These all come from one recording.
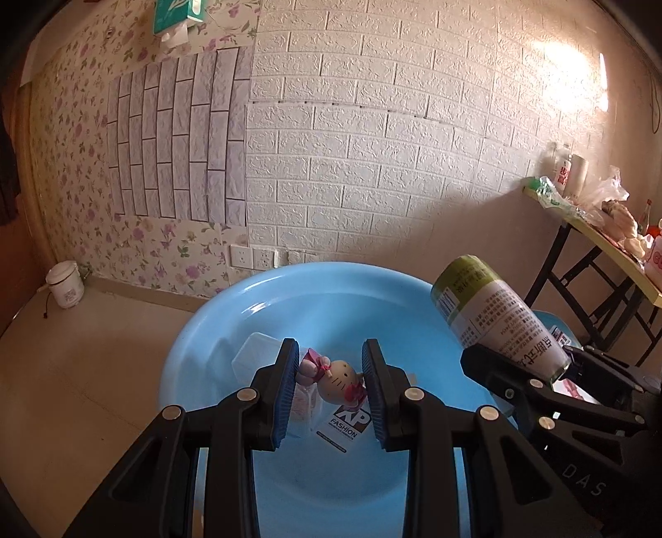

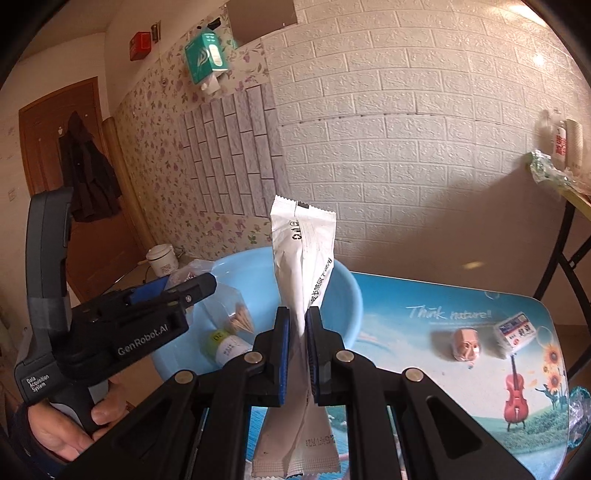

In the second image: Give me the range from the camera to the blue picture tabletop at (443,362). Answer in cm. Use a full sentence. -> The range from the camera to the blue picture tabletop at (443,362) is 22.1 centimetres.
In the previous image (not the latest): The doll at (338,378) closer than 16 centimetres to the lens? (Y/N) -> Y
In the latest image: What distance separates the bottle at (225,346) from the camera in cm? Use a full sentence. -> The photo places the bottle at (225,346) at a depth of 25.0 centimetres.
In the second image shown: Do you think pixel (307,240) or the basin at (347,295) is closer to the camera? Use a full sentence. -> Between pixel (307,240) and the basin at (347,295), the one that comes first in depth is pixel (307,240).
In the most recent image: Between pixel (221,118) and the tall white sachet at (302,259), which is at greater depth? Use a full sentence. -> Of pixel (221,118) and the tall white sachet at (302,259), the more distant from the viewpoint is pixel (221,118).
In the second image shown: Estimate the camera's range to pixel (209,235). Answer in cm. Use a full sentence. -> Seen from the camera, pixel (209,235) lies at a depth of 135.6 centimetres.
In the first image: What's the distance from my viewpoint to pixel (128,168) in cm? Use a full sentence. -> Measured from the camera, pixel (128,168) is 67.3 centimetres away.
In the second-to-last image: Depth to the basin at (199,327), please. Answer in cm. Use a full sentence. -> The photo places the basin at (199,327) at a depth of 16.8 centimetres.
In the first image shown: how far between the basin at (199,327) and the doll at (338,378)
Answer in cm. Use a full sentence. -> The doll at (338,378) lies at a distance from the basin at (199,327) of about 11.6 centimetres.
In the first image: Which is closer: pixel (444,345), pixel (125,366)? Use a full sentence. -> Comparing pixel (444,345) with pixel (125,366), the nearer to the camera is pixel (444,345).
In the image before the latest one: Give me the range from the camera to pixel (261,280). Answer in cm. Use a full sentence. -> Seen from the camera, pixel (261,280) lies at a depth of 22.3 centimetres.
